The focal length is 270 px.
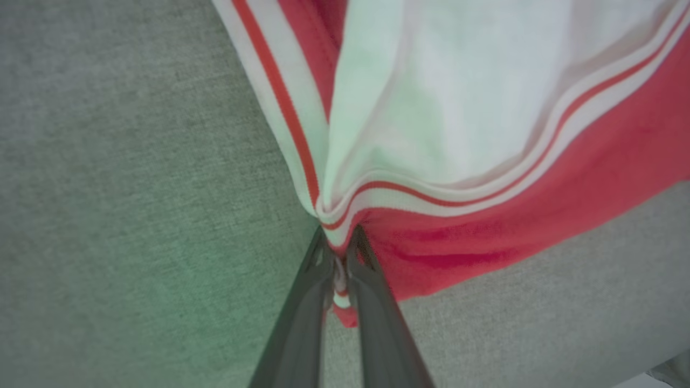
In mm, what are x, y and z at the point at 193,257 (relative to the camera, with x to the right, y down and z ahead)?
(-58, 28, 101)

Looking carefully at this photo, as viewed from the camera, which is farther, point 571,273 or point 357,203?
point 571,273

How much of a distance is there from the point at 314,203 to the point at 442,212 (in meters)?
0.047

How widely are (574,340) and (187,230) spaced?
20.1cm

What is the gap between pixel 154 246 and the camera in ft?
0.322

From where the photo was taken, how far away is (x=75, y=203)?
3.60 inches

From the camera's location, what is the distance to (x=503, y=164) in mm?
97

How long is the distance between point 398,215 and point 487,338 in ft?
0.292

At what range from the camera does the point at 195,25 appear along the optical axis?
0.084m

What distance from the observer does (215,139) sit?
0.092 meters

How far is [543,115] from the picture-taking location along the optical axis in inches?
3.73

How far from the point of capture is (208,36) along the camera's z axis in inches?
3.32

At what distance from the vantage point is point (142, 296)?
0.102m

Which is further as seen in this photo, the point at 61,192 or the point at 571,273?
the point at 571,273

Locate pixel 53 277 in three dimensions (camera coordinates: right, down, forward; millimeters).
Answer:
(-114, 36, 97)

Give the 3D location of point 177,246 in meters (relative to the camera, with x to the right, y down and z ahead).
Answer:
(-0.063, 0.023, 0.099)

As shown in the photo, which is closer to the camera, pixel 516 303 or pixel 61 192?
pixel 61 192

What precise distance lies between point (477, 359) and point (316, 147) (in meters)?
0.136

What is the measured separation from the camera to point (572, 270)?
0.123 metres

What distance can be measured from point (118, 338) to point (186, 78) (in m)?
0.110

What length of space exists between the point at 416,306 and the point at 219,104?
11.4 cm
